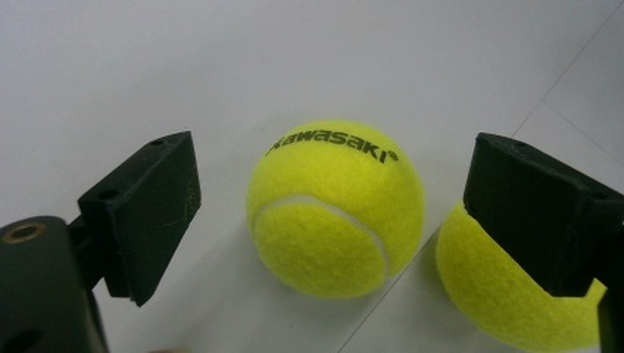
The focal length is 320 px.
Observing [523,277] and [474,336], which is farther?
[474,336]

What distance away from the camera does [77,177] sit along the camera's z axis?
0.473 feet

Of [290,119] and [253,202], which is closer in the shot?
[253,202]

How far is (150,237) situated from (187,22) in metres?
0.16

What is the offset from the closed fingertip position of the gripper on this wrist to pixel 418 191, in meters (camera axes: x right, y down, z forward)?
(0.032, 0.010, 0.002)

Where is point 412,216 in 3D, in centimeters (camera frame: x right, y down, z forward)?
(3.3, 1.3, 10.4)

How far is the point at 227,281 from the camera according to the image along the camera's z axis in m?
0.14

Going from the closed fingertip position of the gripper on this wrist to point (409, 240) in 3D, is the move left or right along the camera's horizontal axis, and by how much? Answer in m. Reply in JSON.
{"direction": "right", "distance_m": 0.027}

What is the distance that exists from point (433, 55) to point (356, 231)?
0.541 feet

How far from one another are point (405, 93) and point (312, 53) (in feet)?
0.20

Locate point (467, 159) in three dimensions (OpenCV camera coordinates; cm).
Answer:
(8.9, -1.0, 18.2)

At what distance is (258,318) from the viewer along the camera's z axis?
13.4cm

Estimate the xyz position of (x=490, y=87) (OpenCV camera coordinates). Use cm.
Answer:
(11.7, -5.8, 20.8)

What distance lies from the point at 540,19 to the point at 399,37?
128 millimetres

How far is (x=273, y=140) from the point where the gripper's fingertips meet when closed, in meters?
0.07

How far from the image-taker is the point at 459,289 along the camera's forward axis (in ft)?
0.40

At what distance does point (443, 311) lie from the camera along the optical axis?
148 millimetres

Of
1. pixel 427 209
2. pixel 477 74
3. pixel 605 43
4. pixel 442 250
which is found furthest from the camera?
pixel 605 43

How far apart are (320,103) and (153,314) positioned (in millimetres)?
129

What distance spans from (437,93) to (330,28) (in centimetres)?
7.9

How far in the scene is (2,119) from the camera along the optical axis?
0.488 feet

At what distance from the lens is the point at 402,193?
0.10m

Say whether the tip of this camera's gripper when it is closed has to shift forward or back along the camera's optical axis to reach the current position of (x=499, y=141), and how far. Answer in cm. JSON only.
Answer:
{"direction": "back", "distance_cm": 2.0}

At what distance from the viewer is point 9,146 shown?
14.5 centimetres

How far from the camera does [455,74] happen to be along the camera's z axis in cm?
20.7

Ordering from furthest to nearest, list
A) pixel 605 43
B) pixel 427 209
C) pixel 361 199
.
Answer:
pixel 605 43, pixel 427 209, pixel 361 199

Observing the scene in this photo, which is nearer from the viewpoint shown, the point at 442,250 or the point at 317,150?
the point at 317,150
